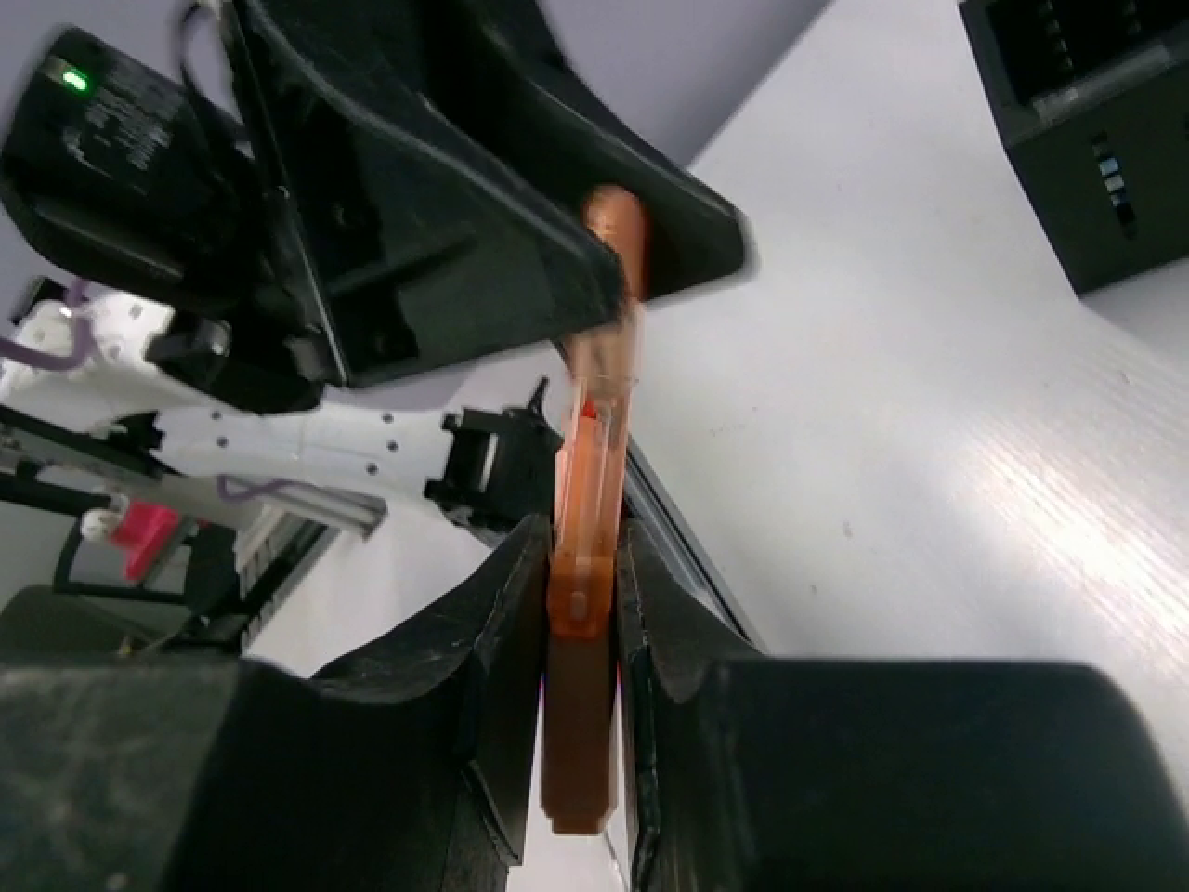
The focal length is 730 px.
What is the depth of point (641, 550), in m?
0.121
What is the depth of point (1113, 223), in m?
0.342
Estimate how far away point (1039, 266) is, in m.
0.413
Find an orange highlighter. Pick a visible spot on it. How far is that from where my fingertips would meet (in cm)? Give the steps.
Where the fingertips would meet: pixel (581, 534), depth ≈ 14.9 cm
Orange highlighter: pixel (591, 463), depth ≈ 12.4 cm
Forward = object depth - fingertip depth = 12.4 - 14.9 = -2.5 cm
Right of the fingertips ≈ 0.3 cm
Down from the fingertips ≈ -1.5 cm
Distance = √(forward² + right² + down²) = √((-2.5)² + 0.3² + (-1.5)²) = 2.9 cm
